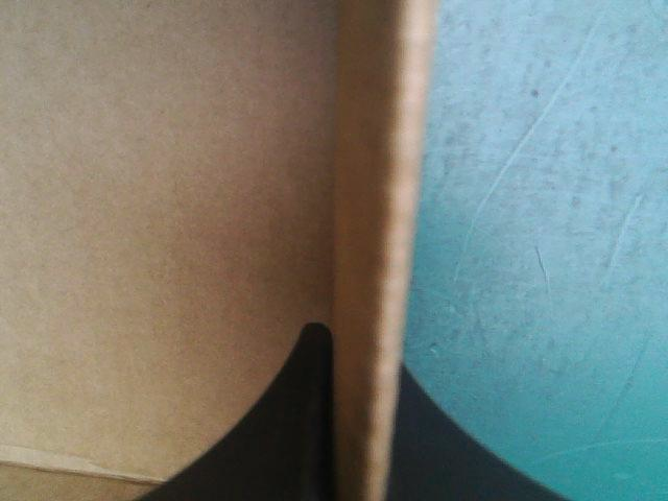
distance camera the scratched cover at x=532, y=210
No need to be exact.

172mm

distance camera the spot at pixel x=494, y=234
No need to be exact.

174mm

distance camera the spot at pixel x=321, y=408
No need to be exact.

85mm

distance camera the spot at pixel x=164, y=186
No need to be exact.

168mm

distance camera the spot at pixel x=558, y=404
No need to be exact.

185mm

